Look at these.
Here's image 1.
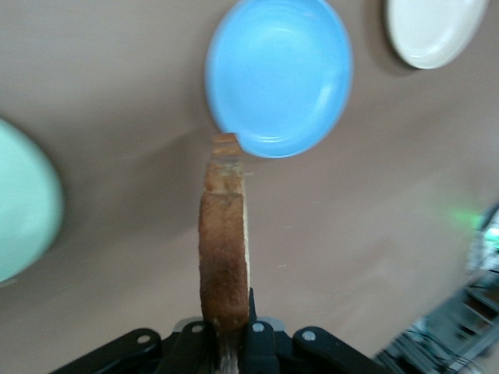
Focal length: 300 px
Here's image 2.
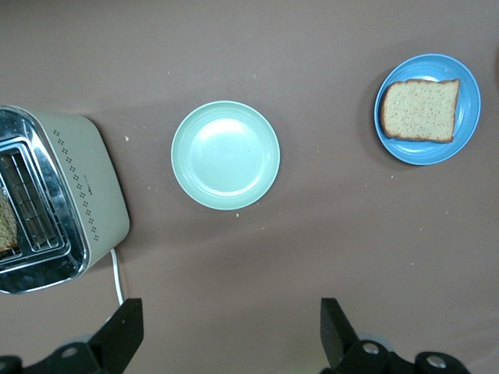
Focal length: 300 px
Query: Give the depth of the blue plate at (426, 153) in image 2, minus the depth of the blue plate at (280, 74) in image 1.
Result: 18.6 cm
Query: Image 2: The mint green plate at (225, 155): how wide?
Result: 20.0 cm
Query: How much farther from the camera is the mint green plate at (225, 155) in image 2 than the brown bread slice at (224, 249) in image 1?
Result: 44.8 cm
